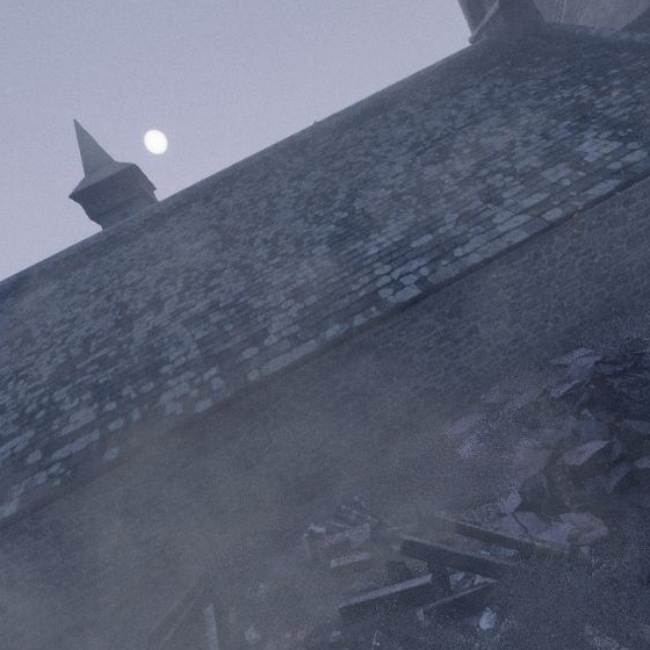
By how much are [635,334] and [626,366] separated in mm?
2118

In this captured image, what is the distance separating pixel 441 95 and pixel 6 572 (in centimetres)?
1717

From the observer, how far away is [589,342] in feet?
26.1

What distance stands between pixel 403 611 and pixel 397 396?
425 centimetres

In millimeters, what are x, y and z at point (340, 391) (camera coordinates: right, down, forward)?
(326, 1436, 7896)

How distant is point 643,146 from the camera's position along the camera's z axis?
9014 mm

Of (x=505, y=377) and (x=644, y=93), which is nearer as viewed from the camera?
(x=505, y=377)

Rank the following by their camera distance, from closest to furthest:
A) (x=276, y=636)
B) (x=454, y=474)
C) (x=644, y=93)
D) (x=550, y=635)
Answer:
(x=550, y=635) < (x=276, y=636) < (x=454, y=474) < (x=644, y=93)

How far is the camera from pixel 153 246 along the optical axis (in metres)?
11.8

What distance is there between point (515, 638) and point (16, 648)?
9.56 metres

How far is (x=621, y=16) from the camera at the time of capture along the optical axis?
51.8 ft

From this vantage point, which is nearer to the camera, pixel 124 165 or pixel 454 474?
pixel 454 474

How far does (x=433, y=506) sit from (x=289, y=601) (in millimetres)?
2548

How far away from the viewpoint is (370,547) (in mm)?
4996

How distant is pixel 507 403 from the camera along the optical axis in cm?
724

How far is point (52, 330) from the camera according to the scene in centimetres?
1036

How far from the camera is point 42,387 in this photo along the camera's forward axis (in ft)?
29.2

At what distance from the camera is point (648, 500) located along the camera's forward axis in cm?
400

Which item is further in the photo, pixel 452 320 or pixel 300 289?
pixel 300 289

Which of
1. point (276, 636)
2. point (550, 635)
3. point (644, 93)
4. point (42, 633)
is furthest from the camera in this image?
point (644, 93)

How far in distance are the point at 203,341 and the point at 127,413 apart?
2.19 meters

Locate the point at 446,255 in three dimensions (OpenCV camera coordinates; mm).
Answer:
(2673, -1513, 8360)

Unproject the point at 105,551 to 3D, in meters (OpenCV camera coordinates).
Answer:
(-4.50, 4.65, 7.31)
